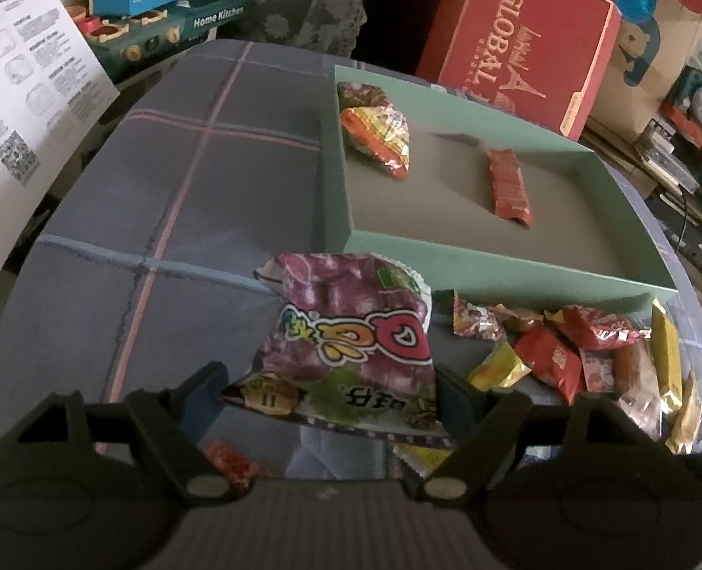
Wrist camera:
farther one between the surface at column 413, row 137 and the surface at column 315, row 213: the surface at column 413, row 137
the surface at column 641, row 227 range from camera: 0.39 metres
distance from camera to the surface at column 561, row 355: 0.28 metres
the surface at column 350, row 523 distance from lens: 0.05 metres
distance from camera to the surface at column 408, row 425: 0.12 metres
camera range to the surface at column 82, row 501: 0.05 metres
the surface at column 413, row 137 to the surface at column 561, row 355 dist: 0.28 metres
